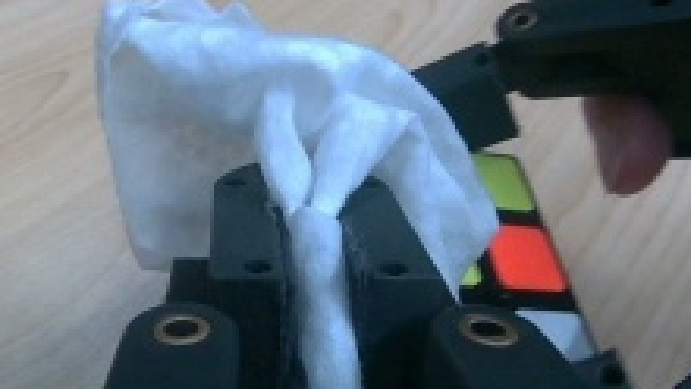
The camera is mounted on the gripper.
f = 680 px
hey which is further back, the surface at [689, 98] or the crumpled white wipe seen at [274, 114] the surface at [689, 98]
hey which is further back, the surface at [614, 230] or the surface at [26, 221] the surface at [614, 230]
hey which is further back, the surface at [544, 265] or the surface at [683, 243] the surface at [683, 243]
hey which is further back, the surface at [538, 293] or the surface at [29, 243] the surface at [29, 243]
